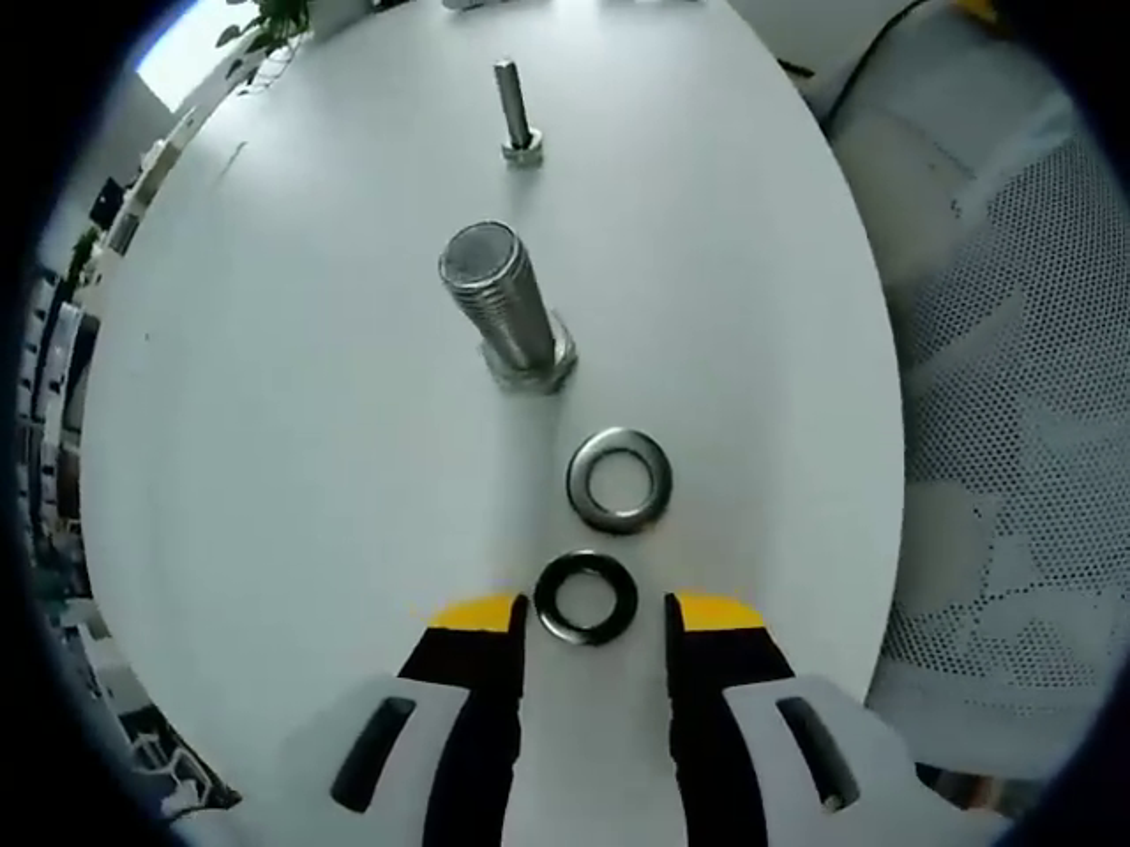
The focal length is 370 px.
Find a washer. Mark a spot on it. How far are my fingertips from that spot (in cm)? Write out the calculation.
Where the fingertips would meet: at (580, 573), depth ≈ 12.4 cm
Washer: at (618, 440), depth ≈ 13.3 cm
Ahead = object depth - fingertip depth = 13.3 - 12.4 = 0.9 cm
Right of the fingertips ≈ 1.4 cm
Down from the fingertips ≈ -4.7 cm
Distance = √(ahead² + right² + down²) = √(0.9² + 1.4² + (-4.7)²) = 5.0 cm
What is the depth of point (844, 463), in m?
0.132
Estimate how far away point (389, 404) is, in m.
0.138
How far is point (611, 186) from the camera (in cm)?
14.9
